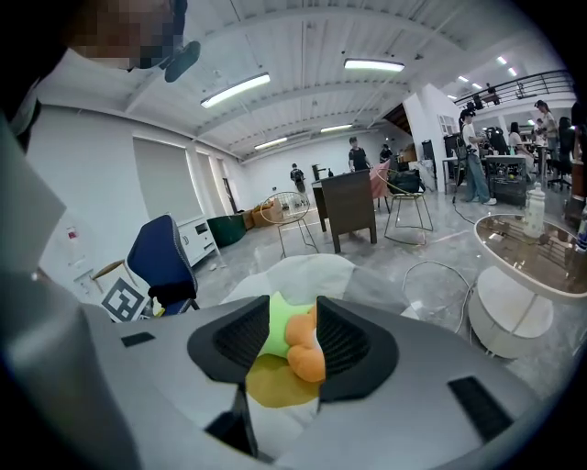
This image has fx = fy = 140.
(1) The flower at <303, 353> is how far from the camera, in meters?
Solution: 0.337 meters
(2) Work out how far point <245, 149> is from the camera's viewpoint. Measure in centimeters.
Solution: 442.7 centimeters
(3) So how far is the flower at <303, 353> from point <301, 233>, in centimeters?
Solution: 199.4 centimeters
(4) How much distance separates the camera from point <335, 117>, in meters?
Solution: 3.657 meters
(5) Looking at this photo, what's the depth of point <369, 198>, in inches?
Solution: 46.6 inches
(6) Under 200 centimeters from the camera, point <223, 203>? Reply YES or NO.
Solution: NO
